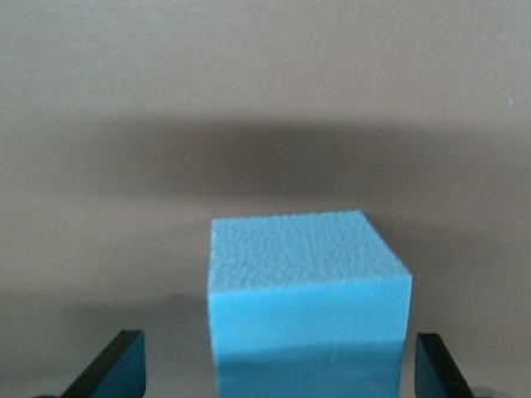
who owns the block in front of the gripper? Can't tell who owns it from a photo.
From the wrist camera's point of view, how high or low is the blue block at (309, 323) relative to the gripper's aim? 2.3 centimetres up
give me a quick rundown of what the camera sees A light blue block with a textured top sits near the bottom center, between two dark gripper fingertips. Behind it is a plain grey-brown surface with soft bands of shadow across it.
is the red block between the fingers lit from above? The block there is actually light blue, not red, and its top face does look lit.
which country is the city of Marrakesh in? Morocco
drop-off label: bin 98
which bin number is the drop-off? The drop-off is bin 98.
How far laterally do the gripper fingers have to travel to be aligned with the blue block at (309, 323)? 1.0 centimetres to the right
